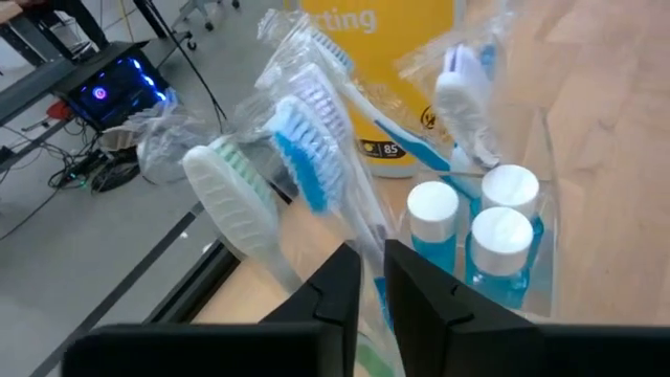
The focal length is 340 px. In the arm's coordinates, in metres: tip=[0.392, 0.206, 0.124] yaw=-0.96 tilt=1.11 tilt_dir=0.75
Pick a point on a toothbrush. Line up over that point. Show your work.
Toothbrush: at (233, 192)
Spot straight below the gripper: (411, 363)
Gap right in the picture ≈ -0.020 m
Gap up in the picture ≈ -0.011 m (measured parallel to the ground, though from here the point appears above the landing spot)
Picture right, in the arm's axes = (cos(yaw), sin(yaw)) = (cos(-0.96), sin(-0.96)) = (0.574, -0.819)
Picture up, in the arm's axes = (-sin(yaw), cos(yaw)) = (0.819, 0.574)
Move = gap right × picture right + gap up × picture up = -0.020 × (0.574, -0.819) + (-0.011) × (0.819, 0.574) = (-0.020, 0.010) m
Target = tip + move = (0.392, 0.206) + (-0.020, 0.010) = (0.372, 0.216) m
Length of the move = √((-0.020)² + 0.010²) = 0.022 m
Lined up already (within 0.02 m)? 0.022 ≥ 0.02, so no
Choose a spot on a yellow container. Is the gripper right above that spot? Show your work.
Yellow container: at (378, 29)
Spot straight below the gripper: (411, 363)
Gap right in the picture ≈ 0.015 m (measured parallel to the ground, though from here the point appears left of the landing spot)
Gap up in the picture ≈ 0.132 m
Picture right, in the arm's axes = (cos(yaw), sin(yaw)) = (cos(-0.96), sin(-0.96)) = (0.574, -0.819)
Picture up, in the arm's axes = (-sin(yaw), cos(yaw)) = (0.819, 0.574)
Move = gap right × picture right + gap up × picture up = 0.015 × (0.574, -0.819) + 0.132 × (0.819, 0.574) = (0.117, 0.063) m
Target = tip + move = (0.392, 0.206) + (0.117, 0.063) = (0.509, 0.269) m
Length of the move = √(0.117² + 0.063²) = 0.133 m
Lined up (within 0.02 m)? 0.133 ≥ 0.02, so no
